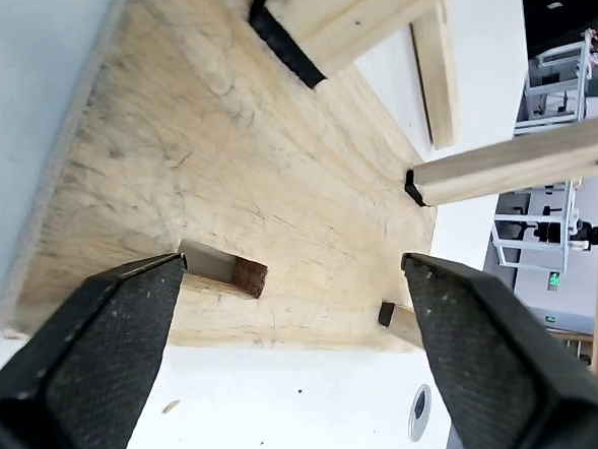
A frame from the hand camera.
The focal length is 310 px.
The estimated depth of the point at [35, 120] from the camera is 0.082 m.
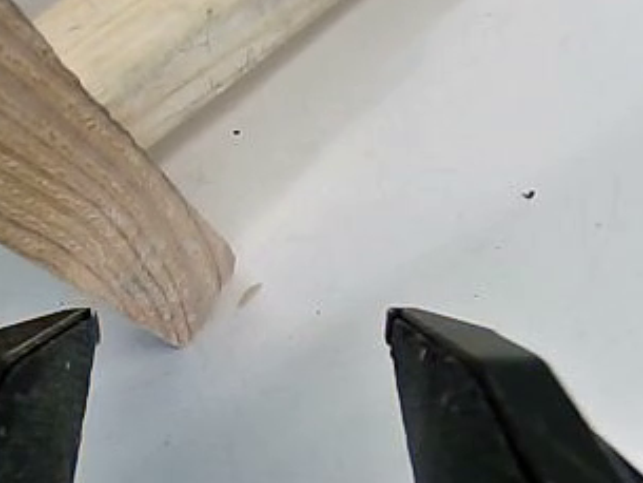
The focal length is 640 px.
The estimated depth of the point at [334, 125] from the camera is 0.158 m.
